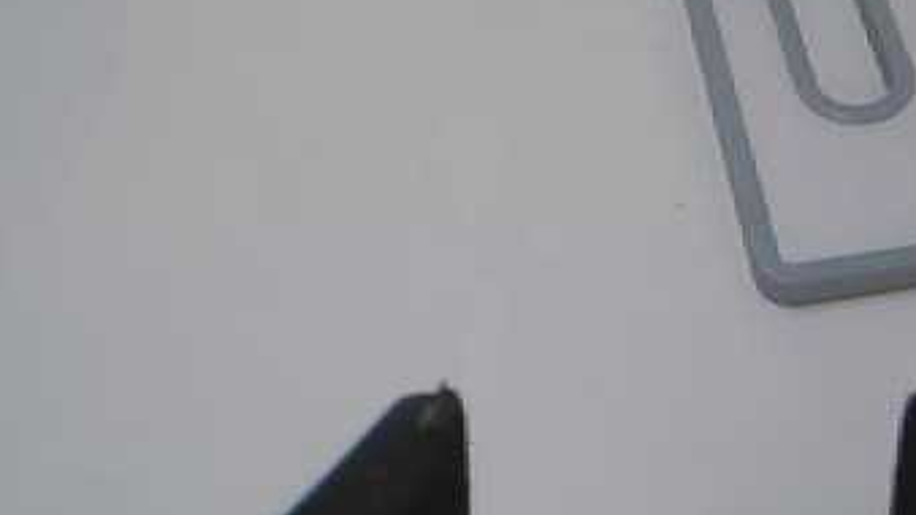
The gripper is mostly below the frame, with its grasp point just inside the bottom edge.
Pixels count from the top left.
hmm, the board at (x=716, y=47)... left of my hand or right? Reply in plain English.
Aligning the TCP with the board at (x=716, y=47) requires a shift to the right.
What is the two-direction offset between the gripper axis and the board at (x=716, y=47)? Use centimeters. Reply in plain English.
To center the board at (x=716, y=47) on the tool axis, the gripper moves 1.7cm right and 5.6cm down.
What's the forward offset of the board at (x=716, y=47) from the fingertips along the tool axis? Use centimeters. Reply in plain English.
Depth-wise, along the approach, the board at (x=716, y=47) lies in front of the fingers by 33.8cm.
